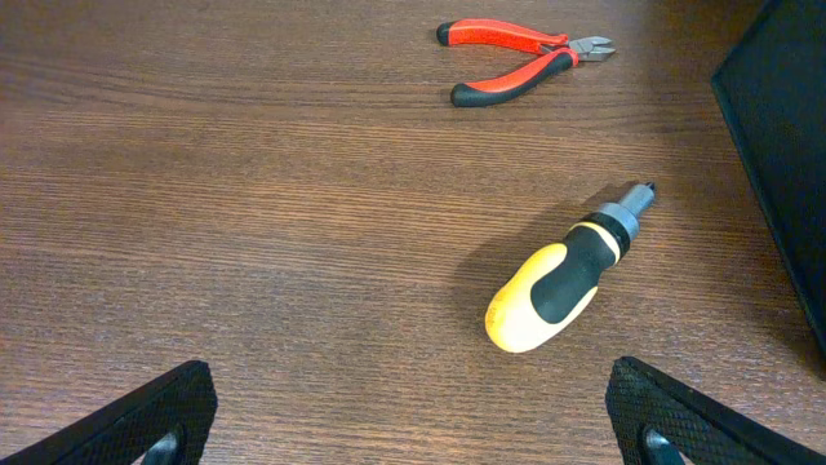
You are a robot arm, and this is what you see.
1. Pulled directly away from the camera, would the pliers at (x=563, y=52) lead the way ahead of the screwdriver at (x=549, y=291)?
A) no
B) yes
B
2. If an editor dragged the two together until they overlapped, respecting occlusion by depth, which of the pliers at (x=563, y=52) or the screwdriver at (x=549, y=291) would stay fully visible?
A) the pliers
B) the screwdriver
B
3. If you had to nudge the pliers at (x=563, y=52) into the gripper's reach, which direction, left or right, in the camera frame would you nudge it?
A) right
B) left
B
